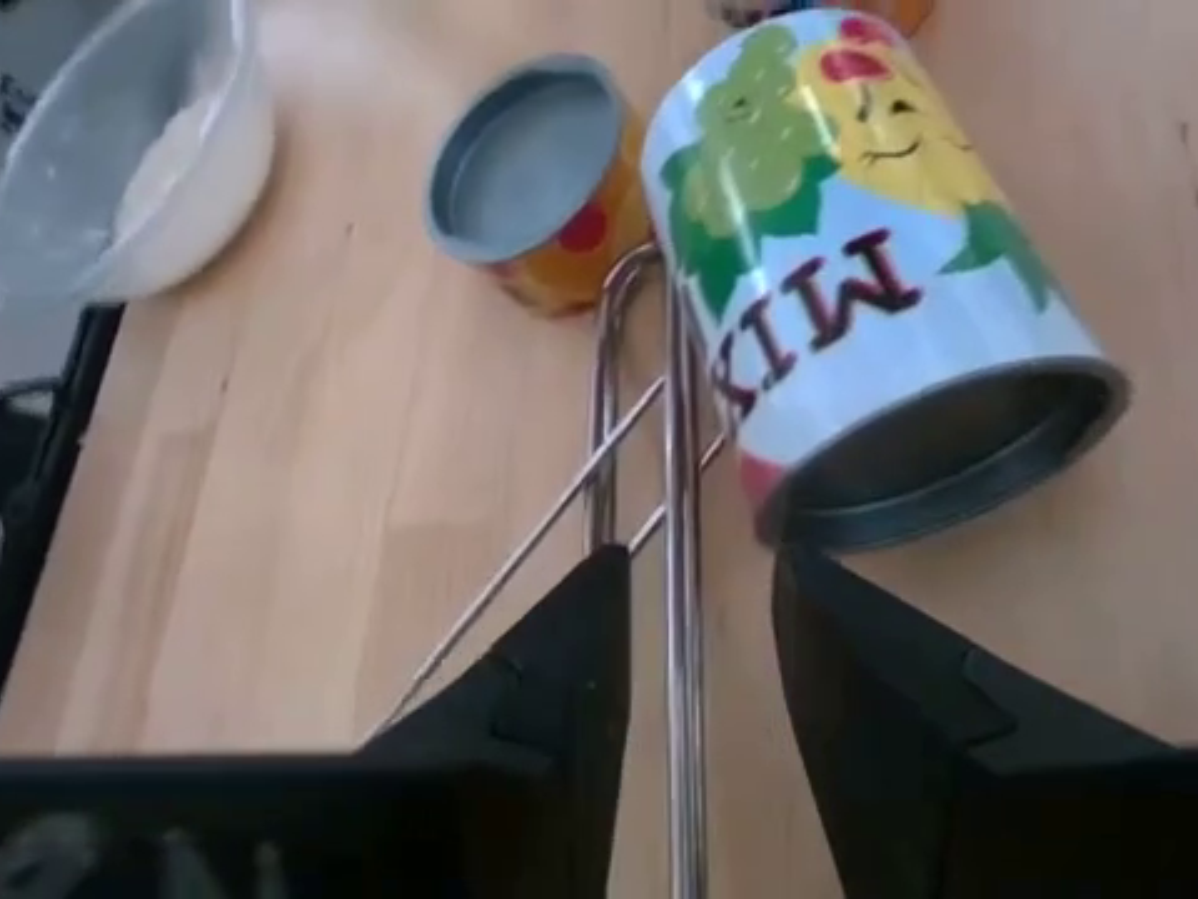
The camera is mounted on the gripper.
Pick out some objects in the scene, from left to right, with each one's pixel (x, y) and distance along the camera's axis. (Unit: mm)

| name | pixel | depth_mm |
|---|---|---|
| small orange tin can | [537, 188] | 214 |
| white printed tin can | [889, 355] | 117 |

